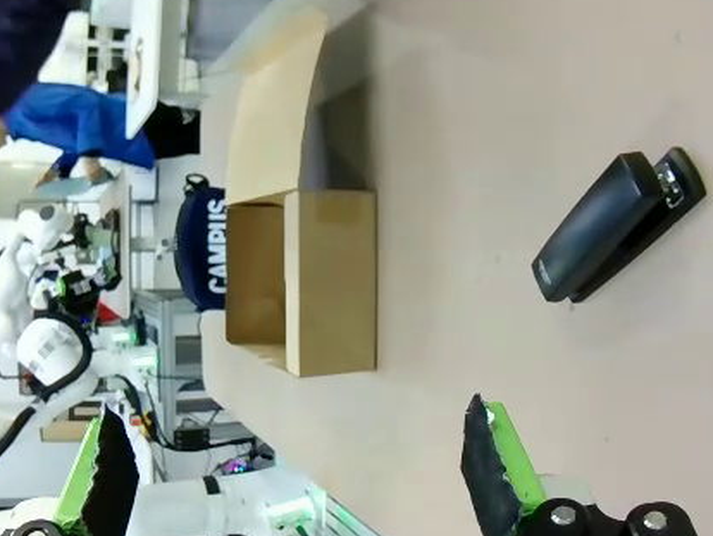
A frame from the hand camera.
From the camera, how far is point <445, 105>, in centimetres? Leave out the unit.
51.9

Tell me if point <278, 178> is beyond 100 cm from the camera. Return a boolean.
false

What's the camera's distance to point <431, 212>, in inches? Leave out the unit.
21.4

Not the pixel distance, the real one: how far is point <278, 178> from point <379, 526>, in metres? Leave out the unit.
0.382

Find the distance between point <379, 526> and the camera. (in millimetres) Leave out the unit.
632

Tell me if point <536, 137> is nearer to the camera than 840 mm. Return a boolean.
true

